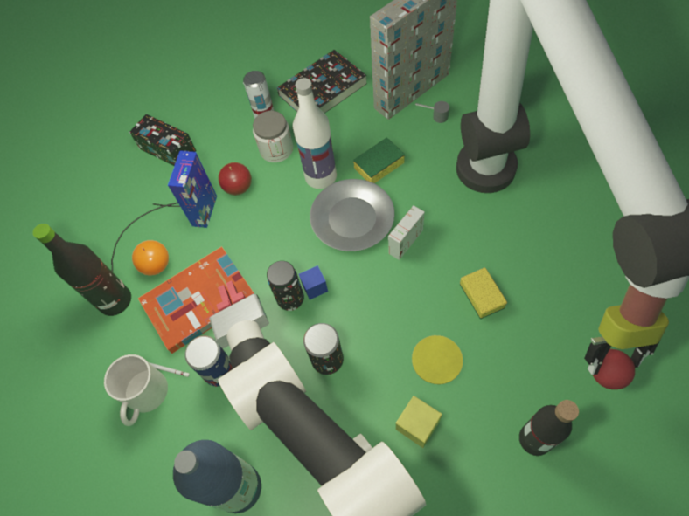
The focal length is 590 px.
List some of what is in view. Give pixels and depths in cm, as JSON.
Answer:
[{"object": "ball", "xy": [615, 370], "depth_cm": 95.6}, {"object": "bottle", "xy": [216, 478], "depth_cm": 84.7}, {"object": "box", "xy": [192, 189], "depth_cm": 124.2}]

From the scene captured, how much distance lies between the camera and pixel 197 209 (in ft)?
4.190

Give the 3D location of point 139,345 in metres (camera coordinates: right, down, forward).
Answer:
(-0.430, 0.183, 1.226)

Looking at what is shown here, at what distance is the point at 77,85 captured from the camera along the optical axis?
1594mm

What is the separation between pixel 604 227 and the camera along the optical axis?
4.173 ft

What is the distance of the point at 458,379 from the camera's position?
114.2 cm

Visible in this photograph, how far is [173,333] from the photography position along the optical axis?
1202 mm

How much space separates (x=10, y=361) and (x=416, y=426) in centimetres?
85.5

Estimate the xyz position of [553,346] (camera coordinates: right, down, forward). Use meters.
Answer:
(0.414, 0.175, 1.158)

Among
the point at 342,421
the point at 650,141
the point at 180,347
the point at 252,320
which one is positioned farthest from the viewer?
the point at 180,347

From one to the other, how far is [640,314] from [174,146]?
3.422 ft

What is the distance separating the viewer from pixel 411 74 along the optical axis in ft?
4.548

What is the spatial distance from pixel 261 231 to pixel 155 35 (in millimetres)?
750

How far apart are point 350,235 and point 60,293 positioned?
0.655m

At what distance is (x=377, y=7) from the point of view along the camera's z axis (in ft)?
5.404

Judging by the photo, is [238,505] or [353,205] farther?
[353,205]

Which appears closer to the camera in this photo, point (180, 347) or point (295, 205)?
point (180, 347)

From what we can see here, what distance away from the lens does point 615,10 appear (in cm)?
157.3
